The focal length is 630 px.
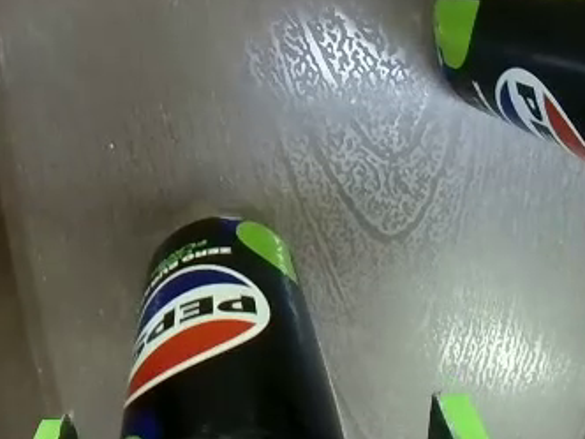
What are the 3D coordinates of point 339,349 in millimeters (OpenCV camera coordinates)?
(18, 50, 243)

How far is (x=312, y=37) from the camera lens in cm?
19.6

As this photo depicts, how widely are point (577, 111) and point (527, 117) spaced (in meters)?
0.03

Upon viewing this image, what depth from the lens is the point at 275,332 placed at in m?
0.14

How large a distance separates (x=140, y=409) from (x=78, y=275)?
0.10 m

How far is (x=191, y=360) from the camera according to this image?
13.2cm

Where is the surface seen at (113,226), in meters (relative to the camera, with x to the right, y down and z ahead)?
(-0.061, 0.002, 0.210)

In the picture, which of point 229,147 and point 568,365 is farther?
point 568,365

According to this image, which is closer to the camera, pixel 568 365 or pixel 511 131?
pixel 511 131

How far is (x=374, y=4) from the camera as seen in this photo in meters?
0.19

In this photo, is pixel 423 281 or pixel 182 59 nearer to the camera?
pixel 182 59

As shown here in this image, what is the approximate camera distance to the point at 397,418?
262 millimetres

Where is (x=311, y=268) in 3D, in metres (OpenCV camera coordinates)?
(0.007, 0.018, 0.227)

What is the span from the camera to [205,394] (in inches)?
4.76

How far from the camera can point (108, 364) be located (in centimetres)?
23.2

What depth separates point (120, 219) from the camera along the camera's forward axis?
0.21 m

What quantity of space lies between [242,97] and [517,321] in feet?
0.48

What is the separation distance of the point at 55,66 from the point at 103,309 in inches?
3.49

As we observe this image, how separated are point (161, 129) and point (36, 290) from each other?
75 millimetres

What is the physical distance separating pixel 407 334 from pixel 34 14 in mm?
178

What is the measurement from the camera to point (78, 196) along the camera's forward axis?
0.20 metres
